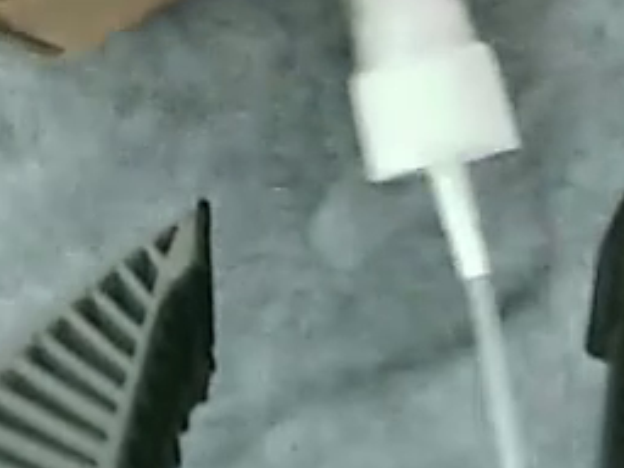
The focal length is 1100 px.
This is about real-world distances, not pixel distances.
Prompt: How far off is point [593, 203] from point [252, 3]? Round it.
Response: 7 centimetres.

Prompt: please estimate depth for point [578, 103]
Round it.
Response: 19 centimetres.

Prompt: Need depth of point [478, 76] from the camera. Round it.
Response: 17 centimetres.

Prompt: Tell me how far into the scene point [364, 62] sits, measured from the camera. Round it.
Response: 18 centimetres.

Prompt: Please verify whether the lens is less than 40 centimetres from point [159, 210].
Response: Yep.

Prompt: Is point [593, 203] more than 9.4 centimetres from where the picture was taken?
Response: Yep.

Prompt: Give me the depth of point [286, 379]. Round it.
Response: 19 centimetres.

